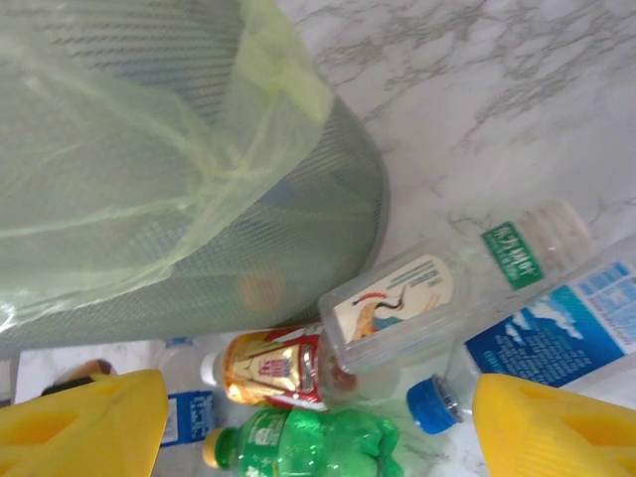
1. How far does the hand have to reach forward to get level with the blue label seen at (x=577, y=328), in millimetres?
Around 87 mm to go.
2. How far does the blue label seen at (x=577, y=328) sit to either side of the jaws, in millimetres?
Estimate: 126 mm right.
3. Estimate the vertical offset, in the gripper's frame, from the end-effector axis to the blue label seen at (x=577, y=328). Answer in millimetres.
Move the gripper 46 mm down.
